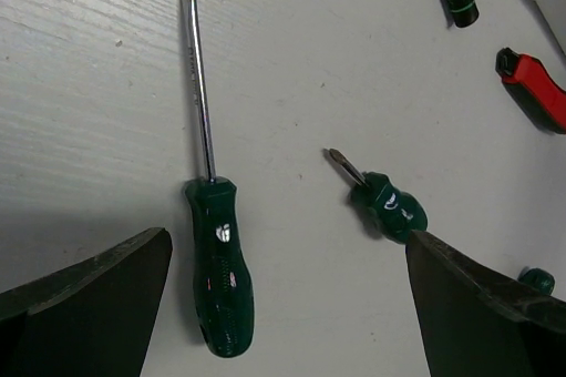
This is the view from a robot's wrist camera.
Q1. distance left right from fingers to the long green screwdriver seen at (223, 279)?
A) right: 3 cm B) left: 3 cm
A1. B

Q2. Along the approach direction, how far is the red-and-black utility knife seen at (552, 108) past the fingertips?
A) 23 cm B) 16 cm C) 11 cm D) 8 cm
A2. A

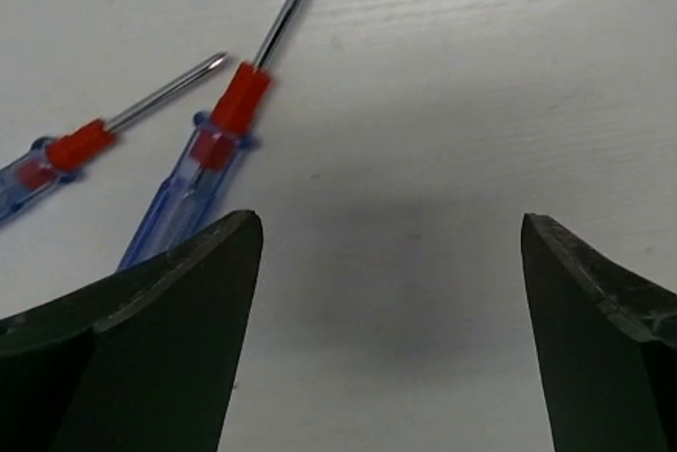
Q3. distance left right from fingers to the small screwdriver seen at (8, 191)?
A) left: 15 cm B) right: 15 cm
A3. A

Q4. Along the approach direction, how far is the small screwdriver seen at (8, 191) past the fingertips?
A) 5 cm B) 1 cm C) 3 cm
A4. A

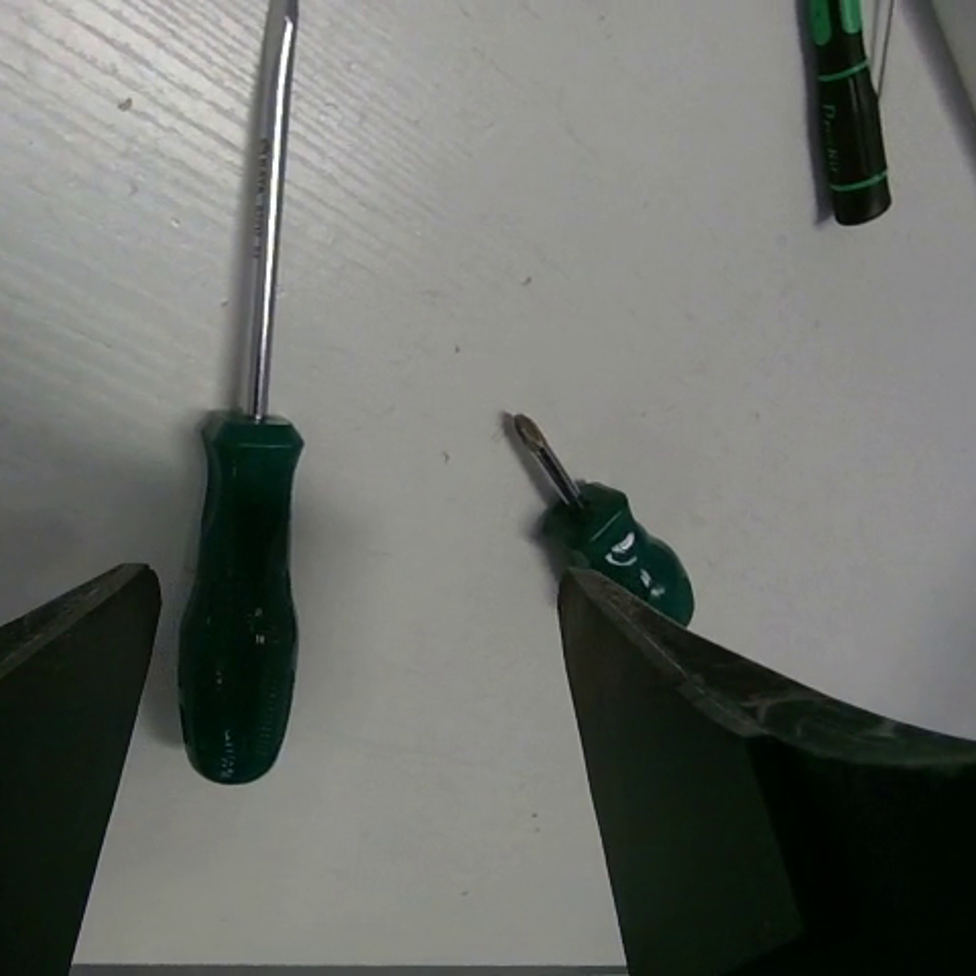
Q5. distance left right from fingers to the green-handled screwdriver seen at (594, 529)?
A) right: 7 cm B) left: 7 cm
A5. A

Q6. Along the approach direction, how far is the green-handled screwdriver seen at (594, 529) past the fingertips?
A) 7 cm B) 33 cm C) 19 cm D) 11 cm
A6. A

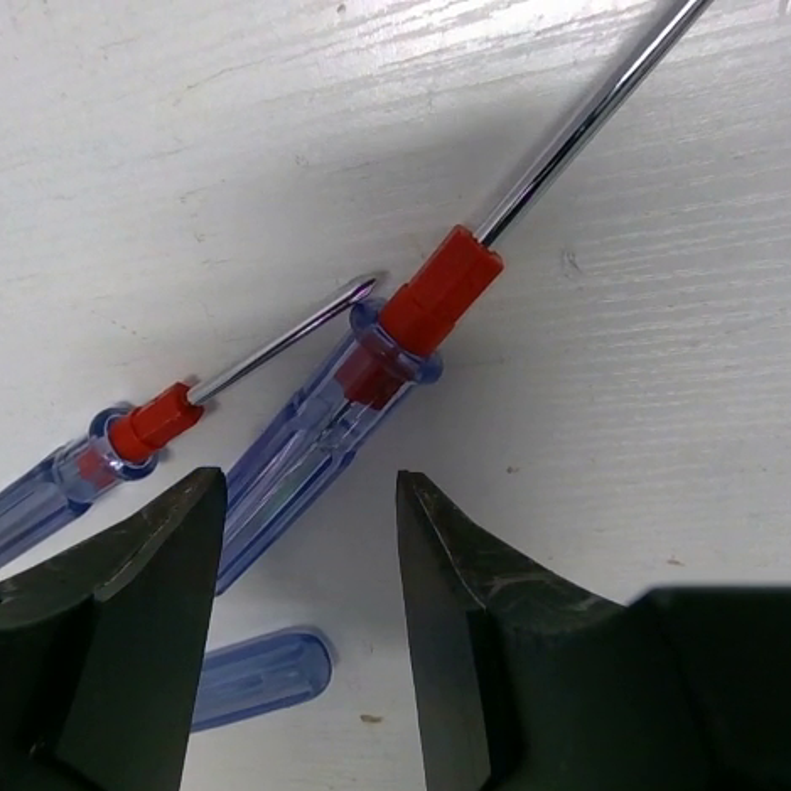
Q7. distance left right from fingers to the small screwdriver seen at (120, 447)?
A) right: 5 cm B) left: 5 cm
A7. B

